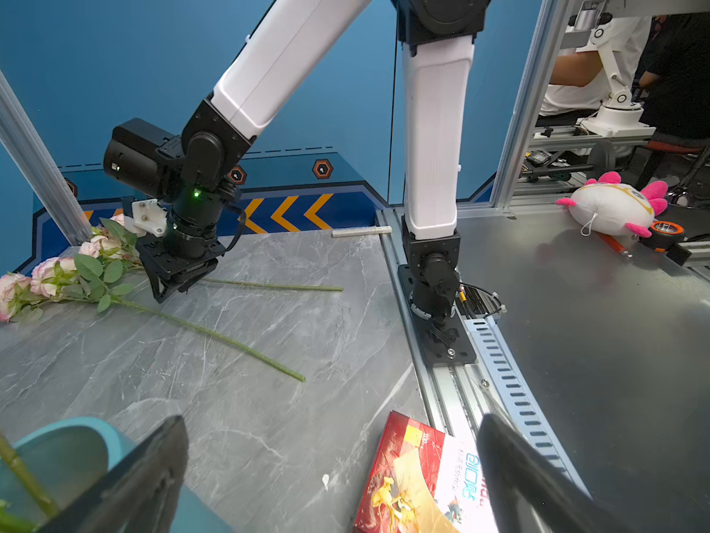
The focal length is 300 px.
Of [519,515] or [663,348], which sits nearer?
[519,515]

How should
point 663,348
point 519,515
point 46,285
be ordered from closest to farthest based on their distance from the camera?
point 519,515 → point 663,348 → point 46,285

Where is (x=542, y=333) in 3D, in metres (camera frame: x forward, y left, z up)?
(0.462, -0.274, -0.092)

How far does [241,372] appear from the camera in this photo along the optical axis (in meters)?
0.404

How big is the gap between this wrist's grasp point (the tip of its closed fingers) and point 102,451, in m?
0.136

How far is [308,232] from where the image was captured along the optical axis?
66.5 centimetres

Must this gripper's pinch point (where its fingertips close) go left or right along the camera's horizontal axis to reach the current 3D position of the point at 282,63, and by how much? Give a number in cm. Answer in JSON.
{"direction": "left", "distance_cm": 5.9}

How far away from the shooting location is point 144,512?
0.073 meters

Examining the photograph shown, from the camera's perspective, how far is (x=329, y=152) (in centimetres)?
64.7

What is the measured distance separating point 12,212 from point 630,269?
1186 mm

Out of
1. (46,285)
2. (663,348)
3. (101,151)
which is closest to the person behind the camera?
(663,348)

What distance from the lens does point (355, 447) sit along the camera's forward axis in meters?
0.338

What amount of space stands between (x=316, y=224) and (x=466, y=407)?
0.506 m

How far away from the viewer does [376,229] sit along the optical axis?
26.05 inches

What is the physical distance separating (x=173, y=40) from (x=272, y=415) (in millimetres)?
611

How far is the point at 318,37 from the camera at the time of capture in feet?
0.834

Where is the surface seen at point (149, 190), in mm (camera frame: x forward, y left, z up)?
(326, 239, 82)

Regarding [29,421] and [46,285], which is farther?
[46,285]

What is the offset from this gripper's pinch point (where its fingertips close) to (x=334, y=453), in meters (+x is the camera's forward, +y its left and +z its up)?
(0.238, 0.016, -0.144)

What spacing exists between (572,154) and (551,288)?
25.45 inches

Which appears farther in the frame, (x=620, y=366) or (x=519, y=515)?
(x=620, y=366)

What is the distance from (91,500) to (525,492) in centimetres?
9.9

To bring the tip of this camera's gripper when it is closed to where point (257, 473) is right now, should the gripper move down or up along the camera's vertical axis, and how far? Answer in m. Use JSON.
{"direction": "down", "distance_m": 0.158}

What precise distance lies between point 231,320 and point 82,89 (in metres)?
0.518

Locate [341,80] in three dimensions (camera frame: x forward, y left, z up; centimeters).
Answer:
(57.1, 2.9, 33.6)

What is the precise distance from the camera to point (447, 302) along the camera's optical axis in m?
0.443

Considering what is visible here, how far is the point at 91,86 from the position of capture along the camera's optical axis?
528 mm
